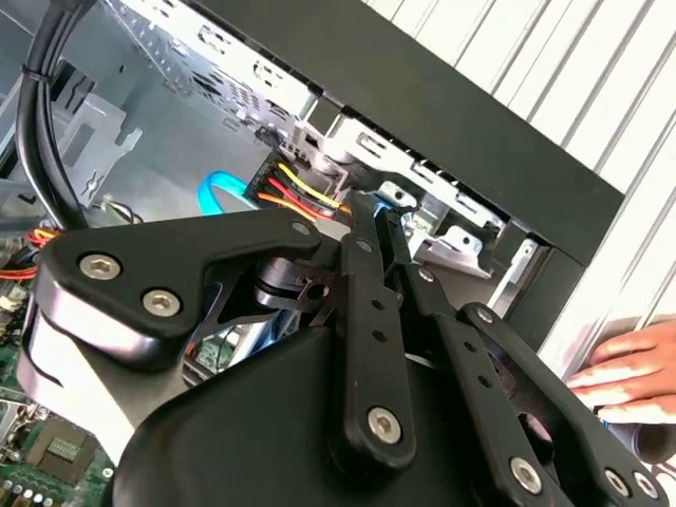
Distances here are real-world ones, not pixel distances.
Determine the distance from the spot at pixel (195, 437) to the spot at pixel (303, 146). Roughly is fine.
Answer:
22 cm
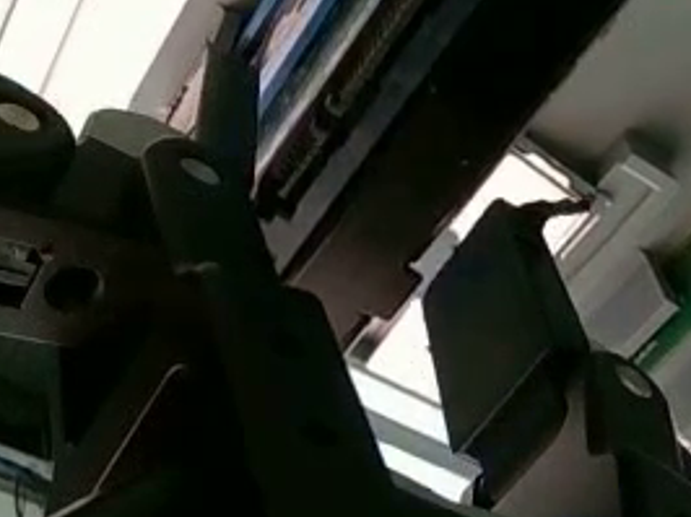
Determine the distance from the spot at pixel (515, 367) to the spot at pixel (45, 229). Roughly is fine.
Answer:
6 cm
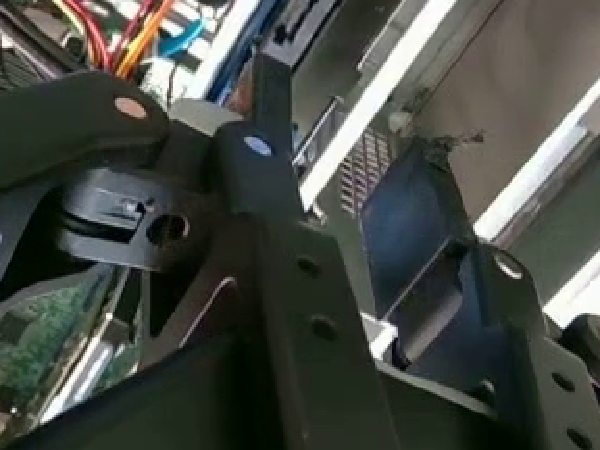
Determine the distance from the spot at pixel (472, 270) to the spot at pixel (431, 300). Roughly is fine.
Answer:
1 cm
